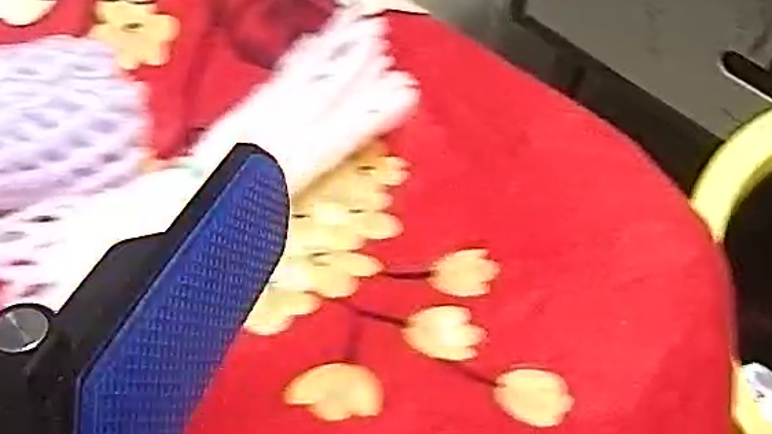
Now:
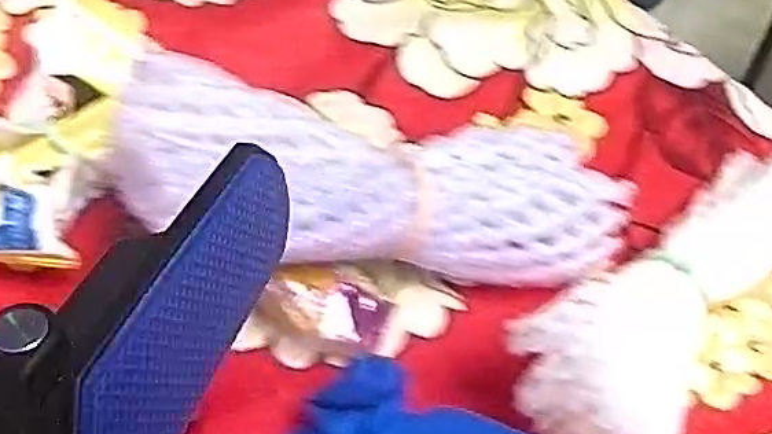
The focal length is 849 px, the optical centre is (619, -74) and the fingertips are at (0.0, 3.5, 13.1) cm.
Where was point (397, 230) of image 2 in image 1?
out of view
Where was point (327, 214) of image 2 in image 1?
out of view
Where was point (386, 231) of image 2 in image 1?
out of view
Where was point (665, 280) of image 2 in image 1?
[157, 187]
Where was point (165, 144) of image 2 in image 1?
out of view
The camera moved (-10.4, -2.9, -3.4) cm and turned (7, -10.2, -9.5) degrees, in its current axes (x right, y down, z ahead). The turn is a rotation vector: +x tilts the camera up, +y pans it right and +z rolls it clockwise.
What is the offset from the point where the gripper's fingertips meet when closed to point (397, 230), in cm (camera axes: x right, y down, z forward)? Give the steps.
Same point in image 1: out of view, so can't triangulate
Depth by eye: about 20.4 cm
Right of the camera: about -5.7 cm
Down from the camera: about 7.9 cm
From the fingertips = (right, down, depth) - fingertips = (-5.7, 7.9, 20.4) - (0.0, 3.5, 13.1) = (-5.7, 4.4, 7.3) cm
If I closed now, would that point be between the fingertips? no
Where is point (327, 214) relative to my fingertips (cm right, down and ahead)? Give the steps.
Same point in image 1: out of view, so can't triangulate
Depth by eye: about 18.5 cm
Right of the camera: about -6.9 cm
Down from the camera: about 6.9 cm
From the fingertips = (right, down, depth) - fingertips = (-6.9, 6.9, 18.5) - (0.0, 3.5, 13.1) = (-6.9, 3.4, 5.4) cm
If I closed now, would that point be between the fingertips? no
